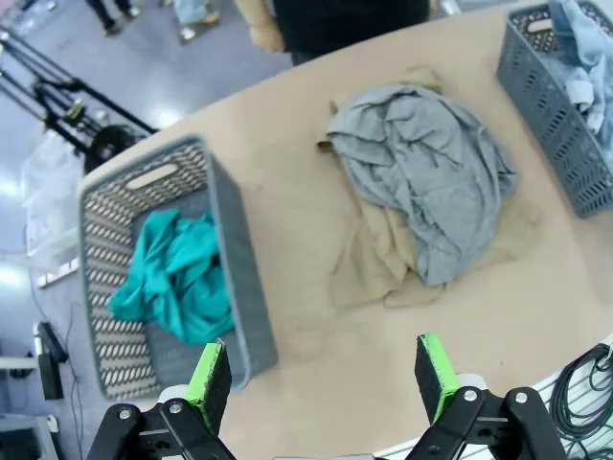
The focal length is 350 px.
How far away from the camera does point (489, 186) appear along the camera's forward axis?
0.396 metres

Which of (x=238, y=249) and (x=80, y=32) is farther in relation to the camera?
(x=80, y=32)

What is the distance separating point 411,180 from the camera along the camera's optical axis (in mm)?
388

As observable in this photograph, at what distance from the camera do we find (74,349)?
1.510 meters

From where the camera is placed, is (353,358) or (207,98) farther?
(207,98)

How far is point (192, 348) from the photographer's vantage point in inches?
18.40

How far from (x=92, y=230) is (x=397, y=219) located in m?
0.419

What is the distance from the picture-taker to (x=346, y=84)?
1.700ft

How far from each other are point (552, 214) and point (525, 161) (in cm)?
8.6

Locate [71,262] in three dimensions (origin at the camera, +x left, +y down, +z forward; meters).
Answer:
(1.303, 0.162, 1.615)

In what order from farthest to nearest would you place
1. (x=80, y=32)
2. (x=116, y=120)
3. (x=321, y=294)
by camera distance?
1. (x=80, y=32)
2. (x=116, y=120)
3. (x=321, y=294)

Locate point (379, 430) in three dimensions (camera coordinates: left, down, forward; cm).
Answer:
(-9.4, 25.6, 39.3)

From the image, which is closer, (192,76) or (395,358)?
(395,358)

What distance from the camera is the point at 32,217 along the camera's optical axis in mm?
1679

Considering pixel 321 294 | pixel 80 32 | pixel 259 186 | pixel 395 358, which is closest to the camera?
pixel 395 358

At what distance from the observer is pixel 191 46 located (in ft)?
6.009

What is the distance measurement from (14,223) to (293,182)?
2510 millimetres

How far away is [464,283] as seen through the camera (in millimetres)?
414

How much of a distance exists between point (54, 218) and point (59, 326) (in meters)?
0.650

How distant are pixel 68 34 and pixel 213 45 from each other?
1.958m

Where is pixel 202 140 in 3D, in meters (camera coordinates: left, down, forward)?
(0.126, -0.111, 0.397)

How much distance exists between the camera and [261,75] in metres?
1.650

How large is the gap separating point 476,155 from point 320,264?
251 millimetres
